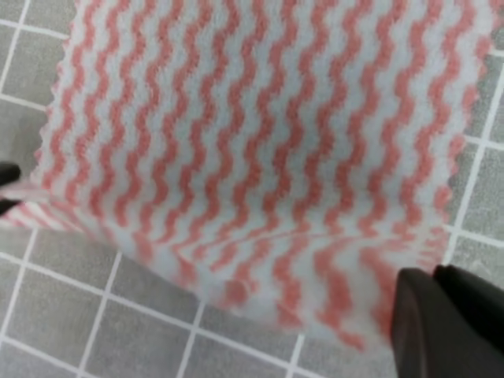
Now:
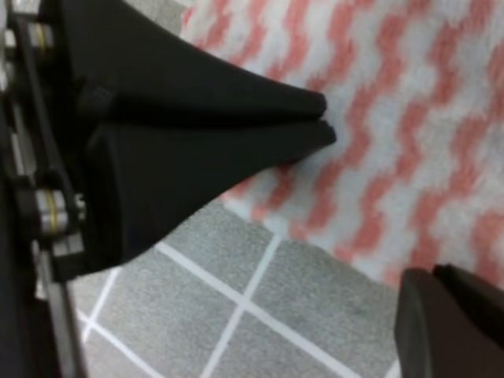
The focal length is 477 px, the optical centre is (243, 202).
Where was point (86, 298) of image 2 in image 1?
[19, 246]
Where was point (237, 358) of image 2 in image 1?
[134, 255]
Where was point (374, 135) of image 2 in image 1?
[192, 97]
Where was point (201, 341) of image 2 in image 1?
[109, 251]
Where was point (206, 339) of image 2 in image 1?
[112, 249]
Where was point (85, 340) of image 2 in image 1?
[23, 277]
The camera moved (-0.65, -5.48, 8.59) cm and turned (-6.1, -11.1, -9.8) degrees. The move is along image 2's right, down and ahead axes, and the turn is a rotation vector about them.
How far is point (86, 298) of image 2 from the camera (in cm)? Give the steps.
Match in image 1: (19, 246)
Lens distortion: small
Without the rotation = (19, 246) rotated by (6.1, 11.1, 9.8) degrees = (124, 165)
Parallax in y = 165 − 298 = -133 px
Pixels from centre = 165 − 202 = -37 px
Depth = (focal length × move down − pixels from centre × move ahead) ÷ parallax = (477 × (-5.48) − (-37) × 8.59) ÷ (-133) = (-2613.96 − (-317.83)) ÷ (-133) = -2296.13 ÷ (-133) = 17.3 cm
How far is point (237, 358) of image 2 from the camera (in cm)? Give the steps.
Match in image 1: (134, 255)
Lens distortion: small
Without the rotation = (134, 255) rotated by (6.1, 11.1, 9.8) degrees = (225, 192)
Parallax in y = 192 − 358 = -166 px
Pixels from centre = 192 − 202 = -10 px
Depth = (focal length × move down − pixels from centre × move ahead) ÷ parallax = (477 × (-5.48) − (-10) × 8.59) ÷ (-166) = (-2613.96 − (-85.9)) ÷ (-166) = -2528.06 ÷ (-166) = 15.2 cm
